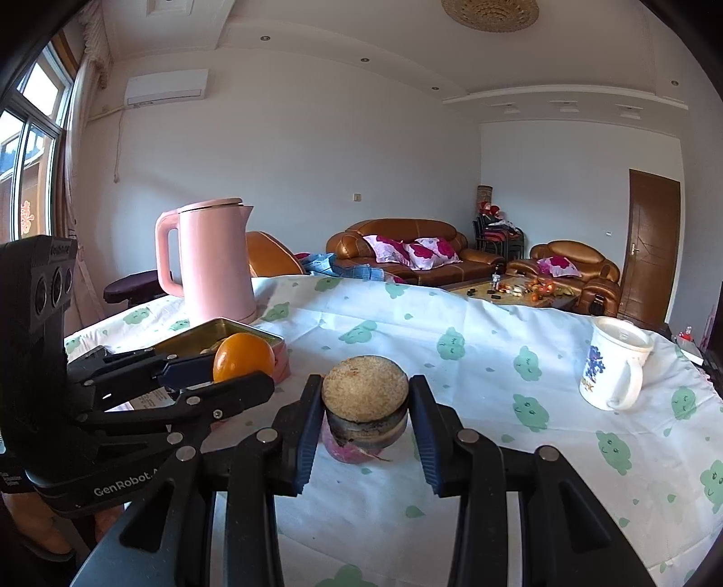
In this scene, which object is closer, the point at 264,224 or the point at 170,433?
the point at 170,433

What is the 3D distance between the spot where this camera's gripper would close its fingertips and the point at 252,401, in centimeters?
6.1

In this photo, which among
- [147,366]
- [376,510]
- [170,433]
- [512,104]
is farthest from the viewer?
[512,104]

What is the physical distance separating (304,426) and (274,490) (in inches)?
0.96

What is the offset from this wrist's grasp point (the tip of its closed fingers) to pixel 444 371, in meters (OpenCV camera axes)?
(0.102, 0.042, 0.215)

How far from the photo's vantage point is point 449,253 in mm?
3062

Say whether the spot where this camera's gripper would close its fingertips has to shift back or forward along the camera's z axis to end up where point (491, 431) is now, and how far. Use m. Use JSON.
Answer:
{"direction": "forward", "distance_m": 0.105}

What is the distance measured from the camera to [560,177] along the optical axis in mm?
2984

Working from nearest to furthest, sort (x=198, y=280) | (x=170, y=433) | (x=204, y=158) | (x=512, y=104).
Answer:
(x=170, y=433)
(x=198, y=280)
(x=204, y=158)
(x=512, y=104)

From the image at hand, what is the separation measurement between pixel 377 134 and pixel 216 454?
3508mm

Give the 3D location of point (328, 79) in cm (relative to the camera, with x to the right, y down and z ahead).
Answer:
(-40.6, -256.1, 224.5)

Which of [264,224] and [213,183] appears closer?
[213,183]

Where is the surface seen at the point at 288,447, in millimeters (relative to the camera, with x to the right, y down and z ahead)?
(-23, 41, 73)

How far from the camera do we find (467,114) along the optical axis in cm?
348.6

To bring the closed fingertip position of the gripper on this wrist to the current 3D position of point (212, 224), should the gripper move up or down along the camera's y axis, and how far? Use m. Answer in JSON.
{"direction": "up", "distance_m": 0.178}

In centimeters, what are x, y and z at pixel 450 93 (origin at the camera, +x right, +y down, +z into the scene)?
(121.3, -310.7, 290.8)

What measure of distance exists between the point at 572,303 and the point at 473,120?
3.743m

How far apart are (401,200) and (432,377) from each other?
10.933 ft

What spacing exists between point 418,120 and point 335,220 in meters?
1.949

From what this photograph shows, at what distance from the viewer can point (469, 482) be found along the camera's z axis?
6.0 cm

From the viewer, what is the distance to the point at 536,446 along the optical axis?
0.207m

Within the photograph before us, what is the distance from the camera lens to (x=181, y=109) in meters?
1.571

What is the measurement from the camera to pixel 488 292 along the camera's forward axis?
1802 millimetres

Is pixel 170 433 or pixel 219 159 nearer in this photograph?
pixel 170 433

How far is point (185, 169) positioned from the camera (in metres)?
1.825

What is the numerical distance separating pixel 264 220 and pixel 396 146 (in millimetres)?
1910

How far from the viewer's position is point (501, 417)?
0.253 m
